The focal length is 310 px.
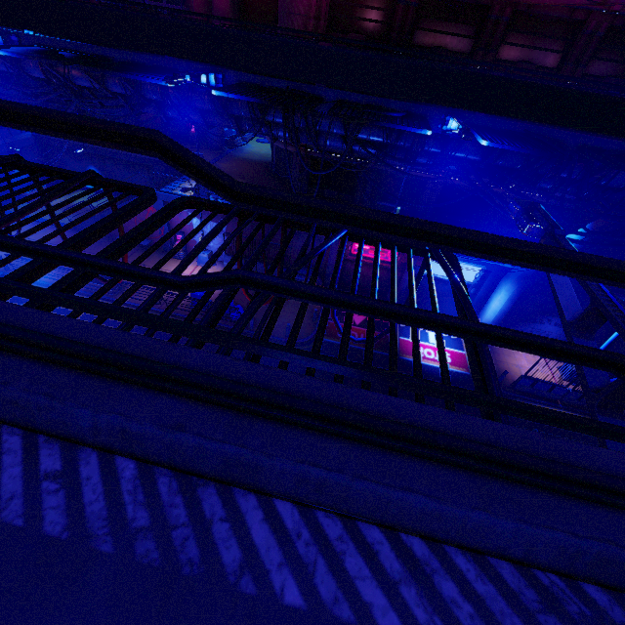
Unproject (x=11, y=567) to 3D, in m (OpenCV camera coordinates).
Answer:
(-0.86, 0.73, 0.89)

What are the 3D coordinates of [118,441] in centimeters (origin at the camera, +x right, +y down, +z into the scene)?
(-70, 47, 113)

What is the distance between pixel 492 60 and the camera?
18188mm

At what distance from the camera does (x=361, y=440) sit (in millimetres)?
1135

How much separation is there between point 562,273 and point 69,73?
18138mm

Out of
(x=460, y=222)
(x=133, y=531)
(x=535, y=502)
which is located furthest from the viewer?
(x=460, y=222)

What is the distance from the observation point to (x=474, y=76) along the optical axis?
47cm

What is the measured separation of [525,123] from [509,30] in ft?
43.8

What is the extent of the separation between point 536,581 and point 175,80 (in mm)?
10813

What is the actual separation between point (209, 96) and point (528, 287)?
748 inches

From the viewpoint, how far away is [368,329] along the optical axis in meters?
2.19

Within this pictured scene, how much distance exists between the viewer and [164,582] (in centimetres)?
91

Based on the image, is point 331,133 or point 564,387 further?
point 564,387

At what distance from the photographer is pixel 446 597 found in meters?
0.96

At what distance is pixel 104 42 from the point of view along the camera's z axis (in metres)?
0.53

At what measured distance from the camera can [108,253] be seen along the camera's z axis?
240 cm

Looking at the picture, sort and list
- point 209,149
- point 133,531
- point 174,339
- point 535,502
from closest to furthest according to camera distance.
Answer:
point 133,531
point 535,502
point 174,339
point 209,149

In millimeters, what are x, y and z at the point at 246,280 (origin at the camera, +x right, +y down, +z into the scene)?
(-172, -83, 814)

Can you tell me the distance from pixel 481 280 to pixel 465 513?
22826mm

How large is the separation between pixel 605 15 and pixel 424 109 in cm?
1599

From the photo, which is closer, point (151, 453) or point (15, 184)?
point (151, 453)

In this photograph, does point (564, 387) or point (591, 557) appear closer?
point (591, 557)

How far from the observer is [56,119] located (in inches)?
24.9
